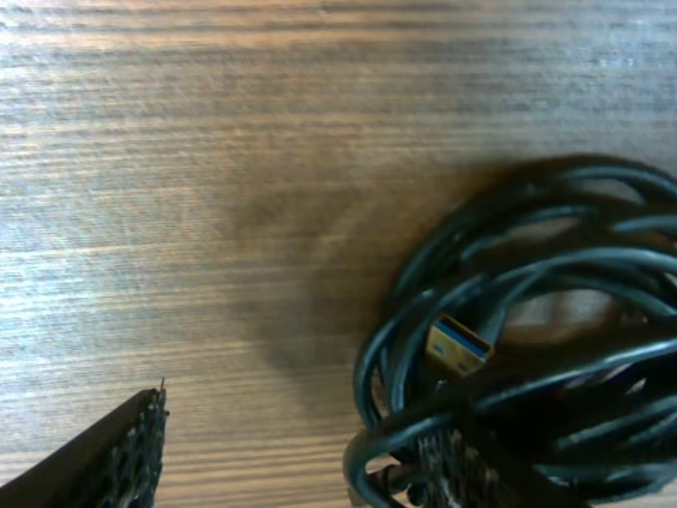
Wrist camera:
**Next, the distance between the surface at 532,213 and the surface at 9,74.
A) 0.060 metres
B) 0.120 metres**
B) 0.120 metres

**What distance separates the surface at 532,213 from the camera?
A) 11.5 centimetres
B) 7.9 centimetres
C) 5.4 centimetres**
A) 11.5 centimetres

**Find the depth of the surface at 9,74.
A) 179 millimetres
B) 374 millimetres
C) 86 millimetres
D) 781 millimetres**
C) 86 millimetres

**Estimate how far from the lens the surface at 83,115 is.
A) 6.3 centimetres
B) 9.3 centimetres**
B) 9.3 centimetres

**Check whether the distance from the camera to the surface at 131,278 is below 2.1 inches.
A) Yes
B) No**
B) No

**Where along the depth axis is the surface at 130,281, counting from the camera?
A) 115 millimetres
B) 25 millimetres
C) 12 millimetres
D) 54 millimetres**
A) 115 millimetres

